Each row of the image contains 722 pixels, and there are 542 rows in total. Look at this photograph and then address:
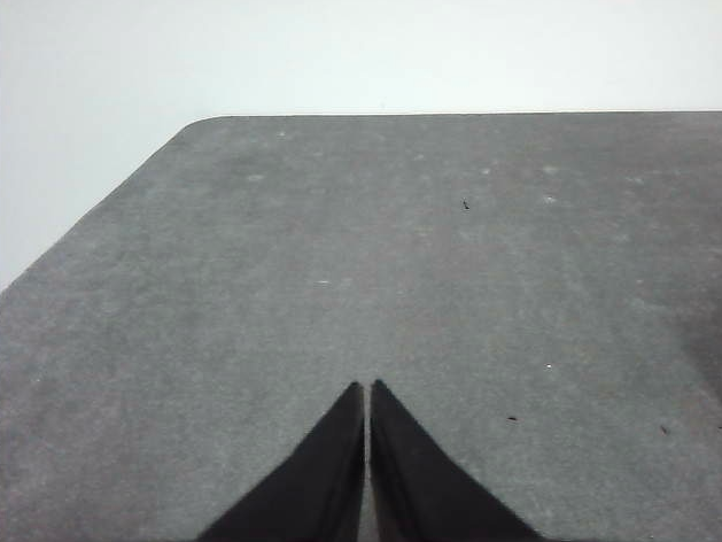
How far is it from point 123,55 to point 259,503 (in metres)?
0.724

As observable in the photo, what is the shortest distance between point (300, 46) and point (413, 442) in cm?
64.5

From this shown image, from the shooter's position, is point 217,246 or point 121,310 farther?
point 217,246

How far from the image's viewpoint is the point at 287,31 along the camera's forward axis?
644mm

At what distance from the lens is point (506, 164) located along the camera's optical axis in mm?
541

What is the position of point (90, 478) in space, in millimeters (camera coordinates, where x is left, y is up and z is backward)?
(124, -95, -242)

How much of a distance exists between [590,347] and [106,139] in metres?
0.677

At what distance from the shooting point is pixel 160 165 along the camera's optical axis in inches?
22.32

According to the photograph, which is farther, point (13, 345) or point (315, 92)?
point (315, 92)

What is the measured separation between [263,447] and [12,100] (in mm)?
684

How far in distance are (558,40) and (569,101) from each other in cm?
7.8

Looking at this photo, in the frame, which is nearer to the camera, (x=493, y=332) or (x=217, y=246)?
(x=493, y=332)

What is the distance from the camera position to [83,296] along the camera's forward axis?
363 millimetres

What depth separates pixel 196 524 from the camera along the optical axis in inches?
8.69

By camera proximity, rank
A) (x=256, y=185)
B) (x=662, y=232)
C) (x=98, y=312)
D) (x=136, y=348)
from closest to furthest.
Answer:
(x=136, y=348) < (x=98, y=312) < (x=662, y=232) < (x=256, y=185)

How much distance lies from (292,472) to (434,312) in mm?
260

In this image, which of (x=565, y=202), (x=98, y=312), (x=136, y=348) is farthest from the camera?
(x=565, y=202)

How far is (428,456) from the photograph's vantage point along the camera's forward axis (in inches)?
3.42

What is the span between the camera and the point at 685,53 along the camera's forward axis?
63.4cm

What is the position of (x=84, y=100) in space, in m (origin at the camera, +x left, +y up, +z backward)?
(0.364, 0.225, -0.696)

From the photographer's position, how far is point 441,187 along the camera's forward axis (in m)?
0.498

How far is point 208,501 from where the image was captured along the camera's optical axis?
230 millimetres

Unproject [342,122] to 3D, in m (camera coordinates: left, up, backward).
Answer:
(0.024, 0.193, -0.678)
